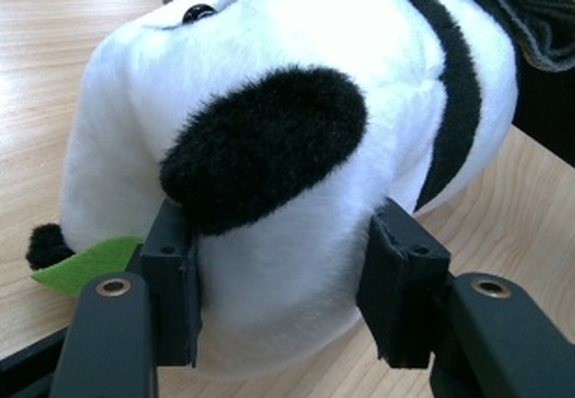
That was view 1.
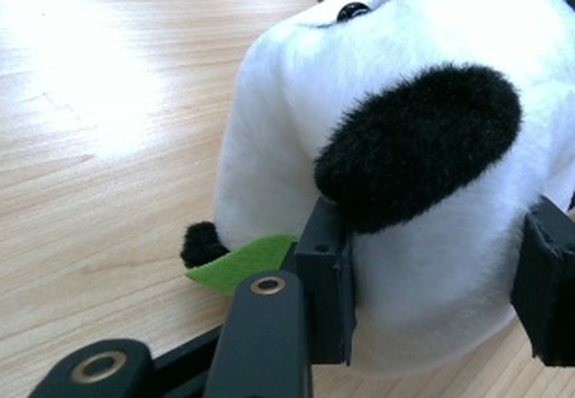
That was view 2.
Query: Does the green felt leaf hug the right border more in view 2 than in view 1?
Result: yes
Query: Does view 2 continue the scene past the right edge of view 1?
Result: no
